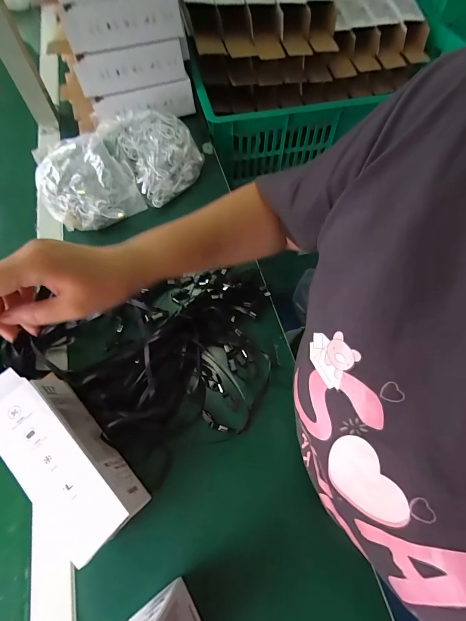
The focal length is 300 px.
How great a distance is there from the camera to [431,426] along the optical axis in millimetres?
176

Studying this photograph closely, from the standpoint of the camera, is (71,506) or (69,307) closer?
(69,307)

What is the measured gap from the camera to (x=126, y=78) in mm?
571

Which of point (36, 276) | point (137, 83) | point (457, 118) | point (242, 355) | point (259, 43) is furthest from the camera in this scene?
point (259, 43)

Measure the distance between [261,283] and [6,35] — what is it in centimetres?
60.5

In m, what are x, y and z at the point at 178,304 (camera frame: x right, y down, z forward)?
(-0.081, -0.009, 0.446)

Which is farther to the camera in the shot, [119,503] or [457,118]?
[119,503]

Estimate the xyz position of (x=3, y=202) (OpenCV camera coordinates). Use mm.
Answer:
(-420, -199, 550)

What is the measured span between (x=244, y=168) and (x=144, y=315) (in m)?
0.55

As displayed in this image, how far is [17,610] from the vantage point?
0.970 feet

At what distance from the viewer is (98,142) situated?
49.8 cm

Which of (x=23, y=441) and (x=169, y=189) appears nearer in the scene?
(x=23, y=441)

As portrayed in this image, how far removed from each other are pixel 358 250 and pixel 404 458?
0.13m

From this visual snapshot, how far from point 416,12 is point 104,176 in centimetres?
80.7

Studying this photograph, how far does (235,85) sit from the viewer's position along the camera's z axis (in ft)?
2.29

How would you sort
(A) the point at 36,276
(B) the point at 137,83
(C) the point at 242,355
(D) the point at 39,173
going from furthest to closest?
(B) the point at 137,83, (D) the point at 39,173, (C) the point at 242,355, (A) the point at 36,276

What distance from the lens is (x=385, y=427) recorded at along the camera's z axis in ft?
0.62

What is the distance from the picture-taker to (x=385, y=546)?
0.19 m

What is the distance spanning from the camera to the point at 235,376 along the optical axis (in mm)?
398

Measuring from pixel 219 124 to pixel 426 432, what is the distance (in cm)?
59.8

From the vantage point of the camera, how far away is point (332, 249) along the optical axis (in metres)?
0.22

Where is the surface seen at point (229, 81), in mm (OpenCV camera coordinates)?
(-8, -527, 690)
